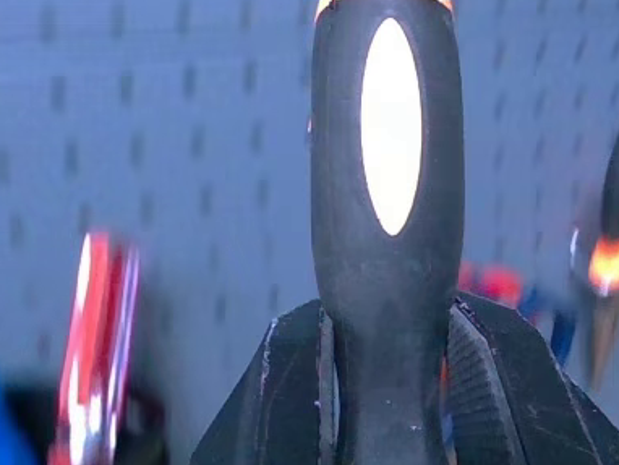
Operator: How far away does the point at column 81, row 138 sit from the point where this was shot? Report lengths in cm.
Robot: ~26.5cm.
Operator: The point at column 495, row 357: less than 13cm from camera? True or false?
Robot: True.
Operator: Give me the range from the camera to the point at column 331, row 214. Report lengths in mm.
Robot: ~94mm.
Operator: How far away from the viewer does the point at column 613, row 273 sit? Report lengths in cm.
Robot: ~34.2cm.
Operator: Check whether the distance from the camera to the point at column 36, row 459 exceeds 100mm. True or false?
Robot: True.
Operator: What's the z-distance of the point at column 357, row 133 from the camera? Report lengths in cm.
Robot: ~9.3cm.
